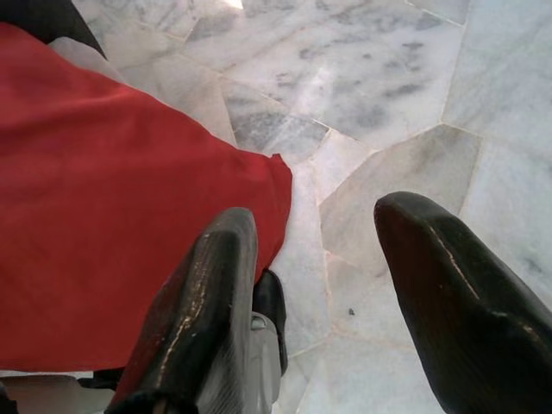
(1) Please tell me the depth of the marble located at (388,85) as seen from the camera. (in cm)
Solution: 71 centimeters
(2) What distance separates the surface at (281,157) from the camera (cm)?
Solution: 70 centimeters
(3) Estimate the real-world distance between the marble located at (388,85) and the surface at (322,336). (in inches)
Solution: 20 inches
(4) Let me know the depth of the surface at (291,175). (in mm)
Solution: 683 millimeters
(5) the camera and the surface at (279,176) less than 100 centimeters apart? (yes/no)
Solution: yes
